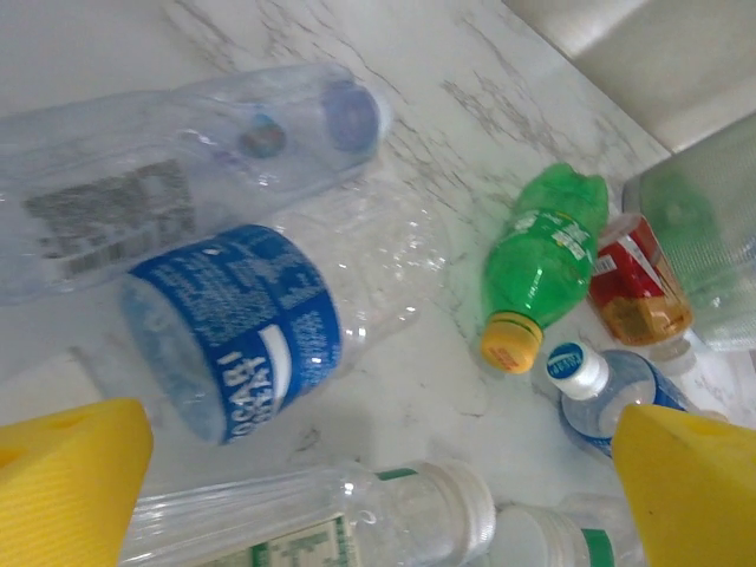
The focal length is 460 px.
Is a rightward move in the image the correct choice for getting from the crushed blue-labelled bottle @ 235,325 to the green bottle @ 542,253? Return JSON. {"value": "yes"}
Is the green bottle @ 542,253's pixel column index in the image lower than the crushed blue-labelled bottle @ 235,325's? Return JSON. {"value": "no"}
If a portrait-mode effect kept the foreground crisp and blurred the background, which of the crushed blue-labelled bottle @ 235,325 or the green bottle @ 542,253 would end up blurrier? Return JSON. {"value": "the green bottle"}
